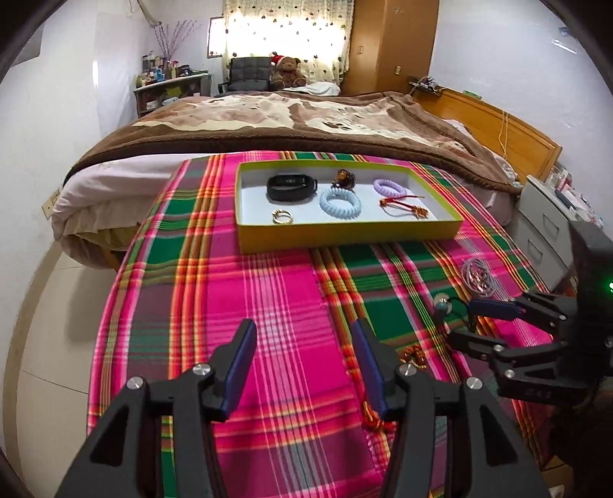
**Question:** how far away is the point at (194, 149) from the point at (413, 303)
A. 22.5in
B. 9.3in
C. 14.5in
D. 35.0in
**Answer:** A.

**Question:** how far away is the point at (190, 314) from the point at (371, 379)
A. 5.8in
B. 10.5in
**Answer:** A.

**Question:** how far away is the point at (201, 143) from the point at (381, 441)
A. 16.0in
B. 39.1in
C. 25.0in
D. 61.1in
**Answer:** C.

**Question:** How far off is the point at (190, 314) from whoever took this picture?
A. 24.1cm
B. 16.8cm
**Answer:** B.

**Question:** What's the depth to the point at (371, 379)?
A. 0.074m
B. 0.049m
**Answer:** A.

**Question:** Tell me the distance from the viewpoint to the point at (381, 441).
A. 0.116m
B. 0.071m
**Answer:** A.

